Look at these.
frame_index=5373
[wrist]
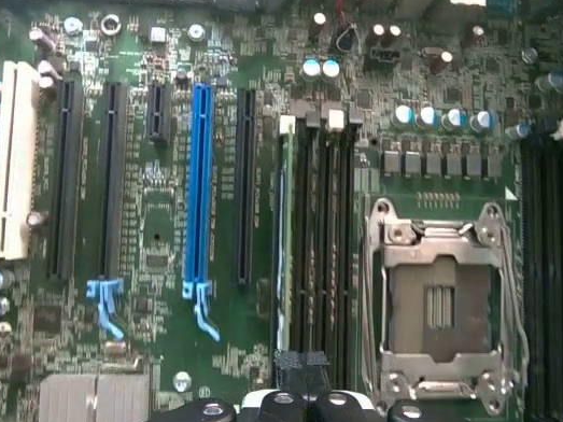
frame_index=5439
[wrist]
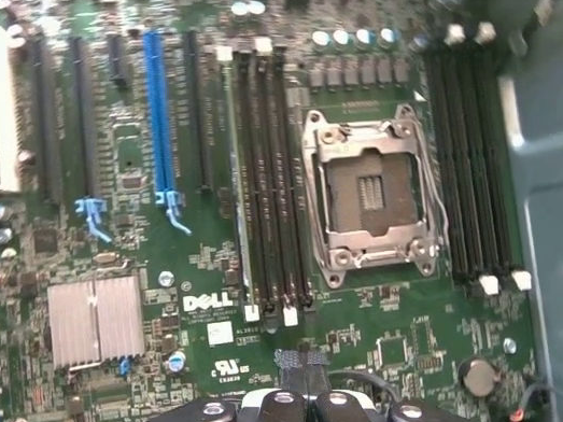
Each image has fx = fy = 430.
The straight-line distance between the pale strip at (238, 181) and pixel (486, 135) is 6.0 in.
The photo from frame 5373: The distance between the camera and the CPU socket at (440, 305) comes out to 8.1 in.
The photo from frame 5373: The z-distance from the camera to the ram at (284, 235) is 7.7 in.
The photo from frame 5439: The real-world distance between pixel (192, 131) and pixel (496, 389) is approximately 9.2 in.
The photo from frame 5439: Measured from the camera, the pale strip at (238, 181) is 9.1 in away.
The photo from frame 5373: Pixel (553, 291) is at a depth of 8.2 in.
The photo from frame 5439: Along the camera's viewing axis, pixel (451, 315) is 9.9 in out.
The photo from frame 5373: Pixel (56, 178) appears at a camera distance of 7.3 in.
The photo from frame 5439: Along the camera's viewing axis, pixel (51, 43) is 9.2 in out.
